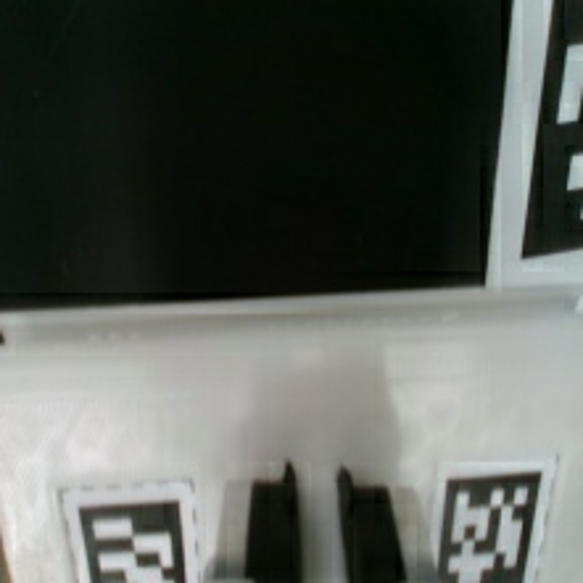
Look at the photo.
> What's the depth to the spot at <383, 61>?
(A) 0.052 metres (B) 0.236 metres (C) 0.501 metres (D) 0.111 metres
(D) 0.111 metres
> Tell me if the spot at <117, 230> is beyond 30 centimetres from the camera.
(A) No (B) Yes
(A) No
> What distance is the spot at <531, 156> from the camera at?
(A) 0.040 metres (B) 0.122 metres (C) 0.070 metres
(B) 0.122 metres
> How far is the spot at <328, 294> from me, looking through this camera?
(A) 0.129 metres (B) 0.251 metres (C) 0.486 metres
(A) 0.129 metres
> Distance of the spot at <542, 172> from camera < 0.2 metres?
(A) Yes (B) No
(A) Yes
